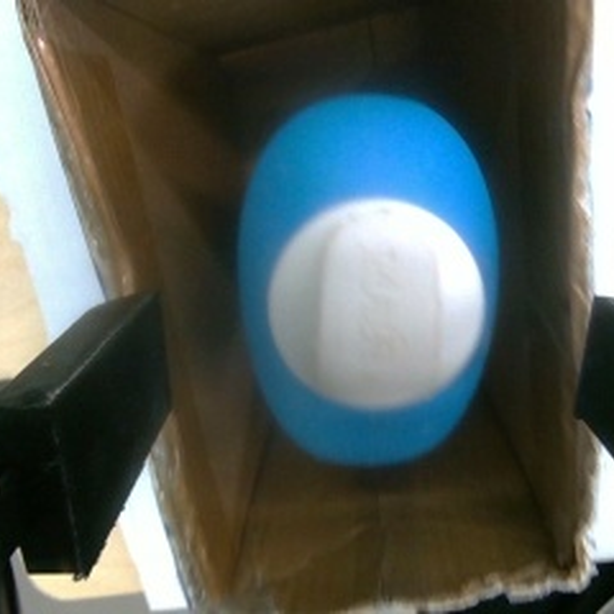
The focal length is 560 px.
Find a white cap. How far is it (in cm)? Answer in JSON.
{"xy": [374, 290], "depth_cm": 8.1}
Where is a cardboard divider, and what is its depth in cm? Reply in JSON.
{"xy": [175, 80], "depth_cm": 17.1}
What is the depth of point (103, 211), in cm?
11.3
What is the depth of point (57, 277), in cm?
29.3
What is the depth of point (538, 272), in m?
0.127
